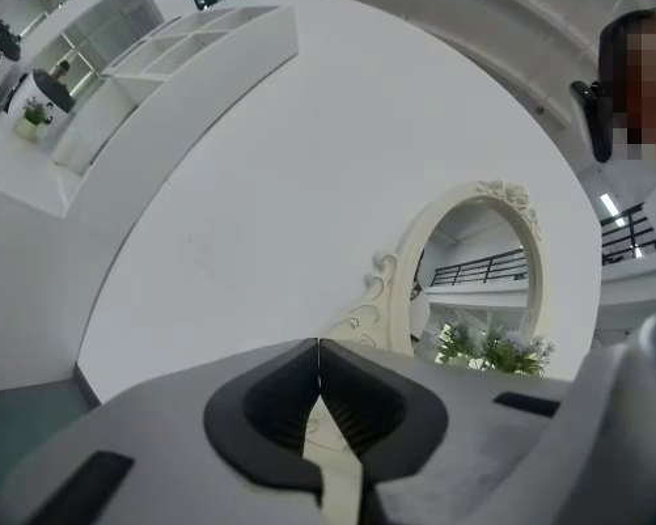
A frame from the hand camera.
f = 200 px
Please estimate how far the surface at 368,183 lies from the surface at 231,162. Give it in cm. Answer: That's roughly 43.7 centimetres.
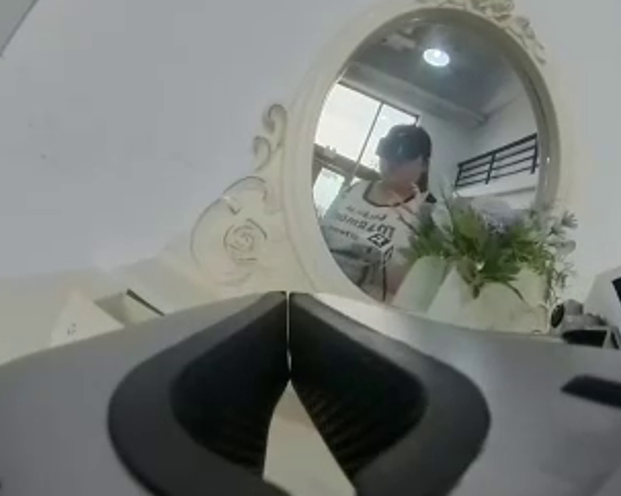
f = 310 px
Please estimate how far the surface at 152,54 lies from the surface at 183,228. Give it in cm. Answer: That's roughly 35.6 centimetres.
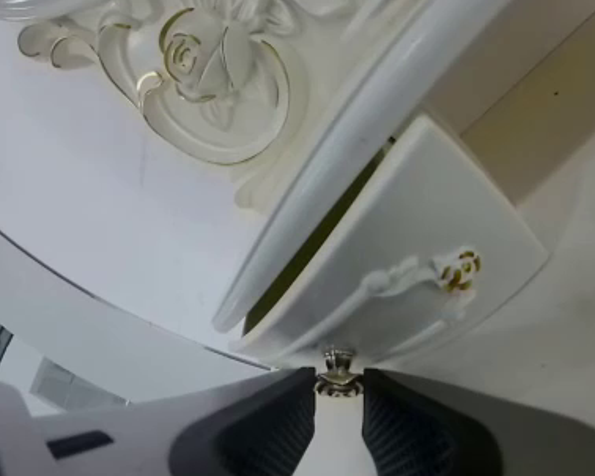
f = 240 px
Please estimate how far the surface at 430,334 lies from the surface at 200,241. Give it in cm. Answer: That's roughly 33.3 centimetres.
